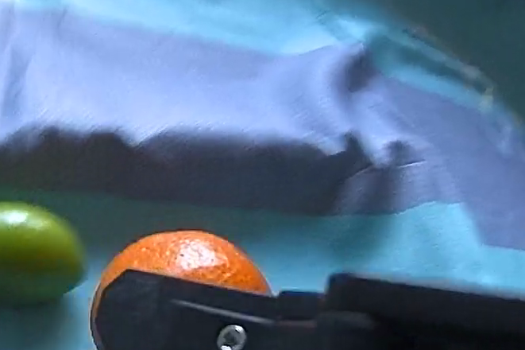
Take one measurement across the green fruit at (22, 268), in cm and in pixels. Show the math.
Real size ~ 3.4 cm
Edge pixels: (22, 203), (22, 304)
Apparent size = 304 - 203 = 101 px
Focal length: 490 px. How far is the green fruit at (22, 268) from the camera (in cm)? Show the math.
Depth = focal length * real size / apparent size = 490 * 3.4 / 101 = 16.5 cm
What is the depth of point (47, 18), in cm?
25.9
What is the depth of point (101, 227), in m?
0.19
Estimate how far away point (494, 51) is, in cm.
50.8
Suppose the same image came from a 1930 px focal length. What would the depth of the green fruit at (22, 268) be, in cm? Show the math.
Depth = focal length * real size / apparent size = 1930 * 3.4 / 101 = 65.0 cm
